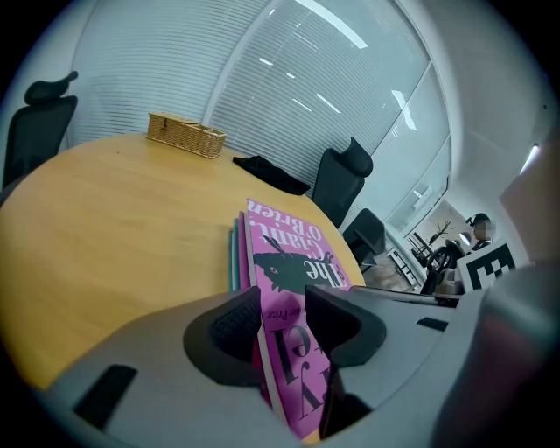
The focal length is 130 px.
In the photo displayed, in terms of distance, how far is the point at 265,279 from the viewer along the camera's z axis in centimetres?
10.7

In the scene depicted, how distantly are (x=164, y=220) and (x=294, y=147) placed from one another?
732 mm

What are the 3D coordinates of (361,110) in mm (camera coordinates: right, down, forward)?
(504, -698, 593)

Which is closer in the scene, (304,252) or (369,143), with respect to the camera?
(304,252)

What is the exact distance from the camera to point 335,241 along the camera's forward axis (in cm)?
40.4

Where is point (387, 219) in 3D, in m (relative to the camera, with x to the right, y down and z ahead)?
(1.494, -0.054, 1.558)

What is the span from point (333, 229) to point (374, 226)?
0.72 meters

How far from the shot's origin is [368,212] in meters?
1.02

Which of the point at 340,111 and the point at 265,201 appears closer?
the point at 265,201

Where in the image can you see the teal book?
(234, 254)

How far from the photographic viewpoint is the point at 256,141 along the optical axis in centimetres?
63.0

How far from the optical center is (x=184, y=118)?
17.61 inches

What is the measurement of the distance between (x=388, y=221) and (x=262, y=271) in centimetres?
218.3

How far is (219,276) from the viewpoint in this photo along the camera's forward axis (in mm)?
158

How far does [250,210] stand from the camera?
0.468ft

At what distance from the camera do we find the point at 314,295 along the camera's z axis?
84 mm

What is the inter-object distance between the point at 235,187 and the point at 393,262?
4222mm

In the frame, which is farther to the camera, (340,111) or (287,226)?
(340,111)
